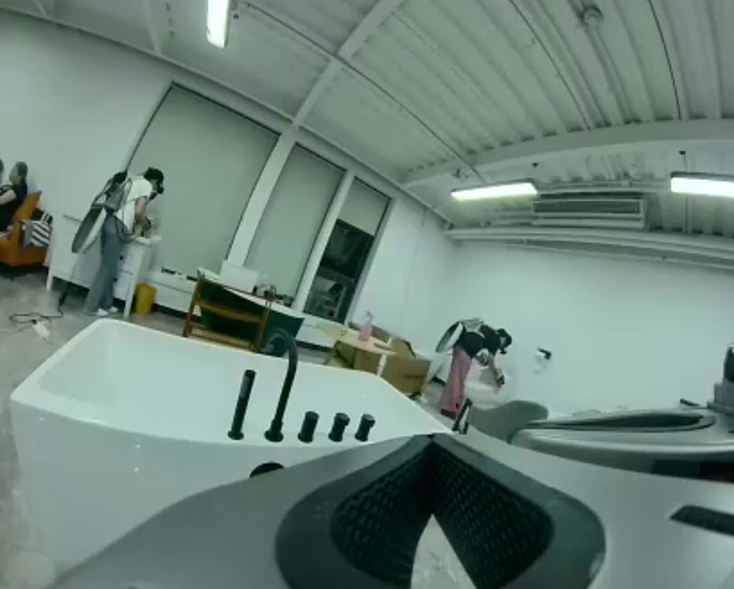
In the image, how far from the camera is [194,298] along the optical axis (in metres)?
2.243

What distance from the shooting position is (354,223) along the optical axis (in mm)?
4084

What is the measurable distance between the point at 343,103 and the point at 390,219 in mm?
1854

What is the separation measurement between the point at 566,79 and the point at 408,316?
12.660ft

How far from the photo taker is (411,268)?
4462 millimetres

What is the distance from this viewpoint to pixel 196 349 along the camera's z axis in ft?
3.824

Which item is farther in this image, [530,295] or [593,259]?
[530,295]

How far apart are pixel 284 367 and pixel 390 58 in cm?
243.7

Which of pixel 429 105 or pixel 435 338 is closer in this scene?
pixel 429 105

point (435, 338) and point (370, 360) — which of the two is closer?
point (370, 360)

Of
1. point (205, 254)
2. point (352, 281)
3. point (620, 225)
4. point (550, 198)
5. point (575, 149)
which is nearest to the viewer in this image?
point (575, 149)

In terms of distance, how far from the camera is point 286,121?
10.642 feet

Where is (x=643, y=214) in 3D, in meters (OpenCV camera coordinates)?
(2.506, -0.806, 1.672)

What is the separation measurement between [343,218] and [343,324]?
1.619m

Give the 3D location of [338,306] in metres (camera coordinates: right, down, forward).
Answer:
(-0.446, 0.178, 4.231)

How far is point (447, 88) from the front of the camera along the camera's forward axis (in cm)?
194.3

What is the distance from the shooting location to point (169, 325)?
266.8cm

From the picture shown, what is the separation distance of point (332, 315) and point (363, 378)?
2692mm

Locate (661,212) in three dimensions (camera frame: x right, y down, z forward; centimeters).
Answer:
(292.3, -91.1, 171.6)

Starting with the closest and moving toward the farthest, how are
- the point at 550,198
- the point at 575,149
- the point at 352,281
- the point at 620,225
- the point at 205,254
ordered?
the point at 575,149 → the point at 620,225 → the point at 550,198 → the point at 205,254 → the point at 352,281

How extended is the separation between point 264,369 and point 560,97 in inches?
103.62

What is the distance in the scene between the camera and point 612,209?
195.8 centimetres

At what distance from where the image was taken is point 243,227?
3281 millimetres
